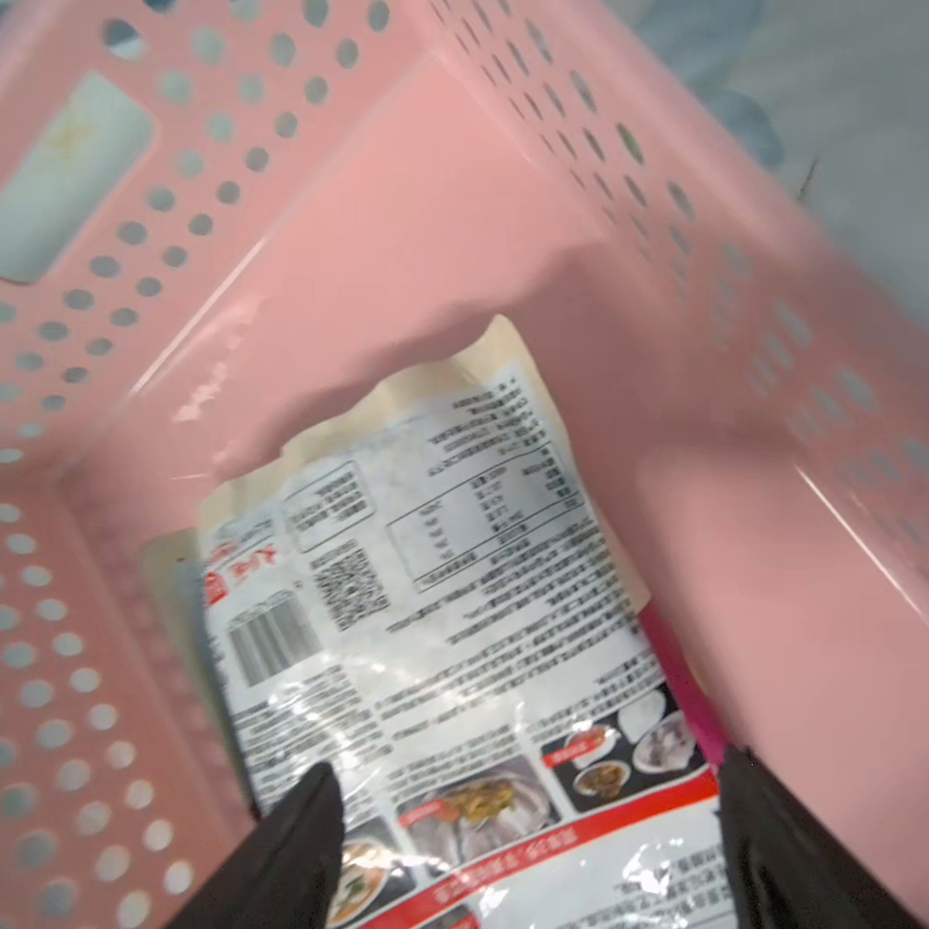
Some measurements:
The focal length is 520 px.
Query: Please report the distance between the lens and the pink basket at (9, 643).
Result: 0.184 m
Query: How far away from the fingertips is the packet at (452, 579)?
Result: 0.062 m
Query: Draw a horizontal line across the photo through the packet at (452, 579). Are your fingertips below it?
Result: yes
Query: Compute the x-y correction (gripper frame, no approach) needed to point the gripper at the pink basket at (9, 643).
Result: 0.181 m left, 0.042 m down
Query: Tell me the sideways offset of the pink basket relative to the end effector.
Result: 0.181 m left
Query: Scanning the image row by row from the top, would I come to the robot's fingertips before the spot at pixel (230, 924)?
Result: yes
